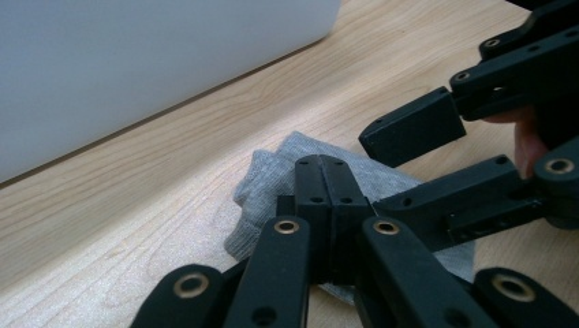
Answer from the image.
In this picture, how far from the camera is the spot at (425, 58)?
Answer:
Looks like 232mm.
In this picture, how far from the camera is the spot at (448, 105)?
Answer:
Looks like 117mm.
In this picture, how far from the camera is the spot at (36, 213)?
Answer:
Looks like 119mm.
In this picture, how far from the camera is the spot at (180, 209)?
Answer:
Looks like 128mm.
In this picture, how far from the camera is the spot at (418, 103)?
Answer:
Looks like 122mm.
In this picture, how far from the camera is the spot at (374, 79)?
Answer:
Looks like 205mm.
